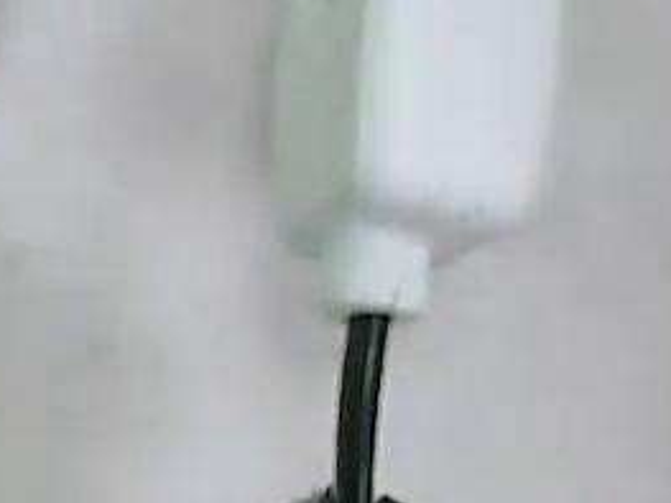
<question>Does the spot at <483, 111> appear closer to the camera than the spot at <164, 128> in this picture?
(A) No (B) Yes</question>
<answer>B</answer>
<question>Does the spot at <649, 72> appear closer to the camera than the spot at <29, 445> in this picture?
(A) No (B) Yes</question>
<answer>B</answer>
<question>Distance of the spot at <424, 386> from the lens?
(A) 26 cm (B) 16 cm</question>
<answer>B</answer>
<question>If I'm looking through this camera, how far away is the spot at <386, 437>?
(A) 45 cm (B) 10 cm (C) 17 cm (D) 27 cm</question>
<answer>C</answer>
